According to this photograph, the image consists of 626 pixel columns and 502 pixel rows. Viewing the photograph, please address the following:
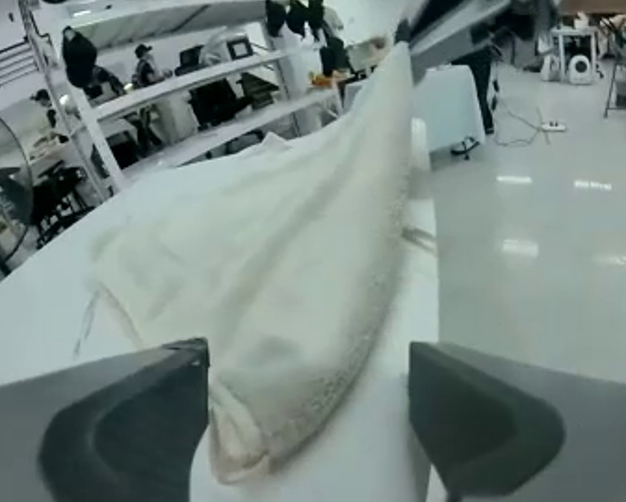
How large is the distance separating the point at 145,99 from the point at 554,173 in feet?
7.657

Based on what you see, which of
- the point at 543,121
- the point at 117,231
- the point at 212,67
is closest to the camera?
the point at 117,231

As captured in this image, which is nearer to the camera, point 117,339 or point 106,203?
point 117,339

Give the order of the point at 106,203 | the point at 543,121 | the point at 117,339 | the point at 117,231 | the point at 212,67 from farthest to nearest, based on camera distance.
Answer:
the point at 543,121 → the point at 212,67 → the point at 106,203 → the point at 117,231 → the point at 117,339

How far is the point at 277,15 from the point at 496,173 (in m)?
1.801

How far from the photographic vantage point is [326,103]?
2.536 metres

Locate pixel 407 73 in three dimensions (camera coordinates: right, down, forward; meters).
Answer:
(0.078, -0.143, 0.194)

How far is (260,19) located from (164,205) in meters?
2.642

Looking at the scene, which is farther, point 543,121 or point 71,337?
point 543,121

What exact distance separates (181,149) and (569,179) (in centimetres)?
230.0

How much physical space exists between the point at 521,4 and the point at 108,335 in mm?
415

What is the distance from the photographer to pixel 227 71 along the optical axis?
1.407 meters

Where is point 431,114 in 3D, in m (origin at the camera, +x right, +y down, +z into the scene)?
(0.731, -0.815, 1.503)

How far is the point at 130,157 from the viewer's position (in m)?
2.277

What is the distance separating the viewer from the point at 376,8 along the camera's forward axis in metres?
4.129

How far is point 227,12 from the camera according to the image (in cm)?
148.5

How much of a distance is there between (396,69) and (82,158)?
73.25 inches

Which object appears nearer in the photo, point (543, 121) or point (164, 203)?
point (164, 203)

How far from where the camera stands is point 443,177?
5.510 feet

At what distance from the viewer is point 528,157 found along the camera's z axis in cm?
159.1

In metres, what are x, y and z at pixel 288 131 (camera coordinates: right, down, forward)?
(-0.263, -1.302, 2.859)

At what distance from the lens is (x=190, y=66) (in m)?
2.357

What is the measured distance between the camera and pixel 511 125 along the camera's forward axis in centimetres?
207.1
